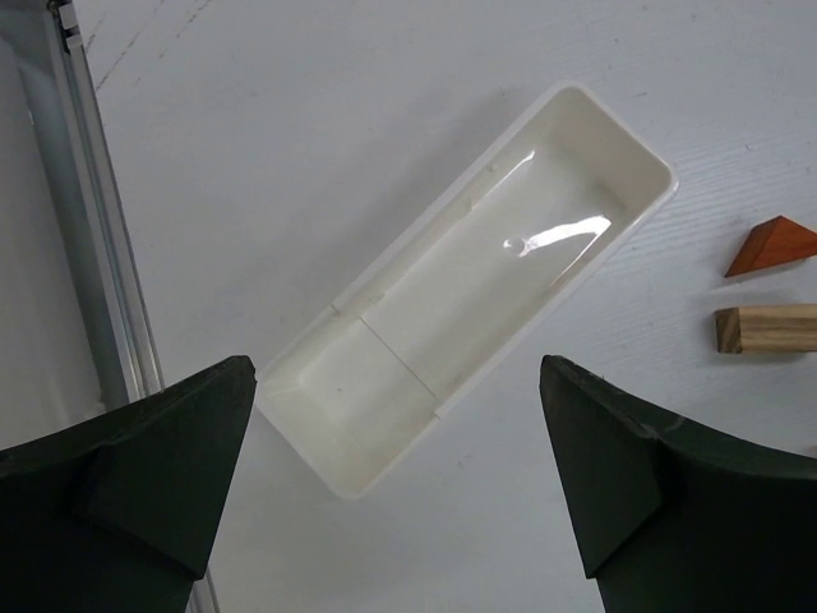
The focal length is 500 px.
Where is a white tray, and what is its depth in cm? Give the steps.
Position in the image: (613, 128)
Endpoints: (295, 449), (623, 128)
Size in pixels = √((623 − 295)² + (449 − 128)²) = 459 px
Physical size ≈ 27.6 cm
Distance from the camera = focal length × physical size / size in pixels = 500 × 27.6 / 459 = 30.1 cm
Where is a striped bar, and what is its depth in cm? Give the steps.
Position in the image: (766, 327)
Endpoints: (765, 305), (765, 353)
Size in pixels = 353 − 305 = 48 px
Physical size ≈ 2.9 cm
Distance from the camera = focal length × physical size / size in pixels = 500 × 2.9 / 48 = 30.2 cm
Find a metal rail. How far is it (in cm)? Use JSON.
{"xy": [96, 256], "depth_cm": 44.4}
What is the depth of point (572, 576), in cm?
33.7
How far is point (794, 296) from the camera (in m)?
0.333
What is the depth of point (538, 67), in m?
0.362
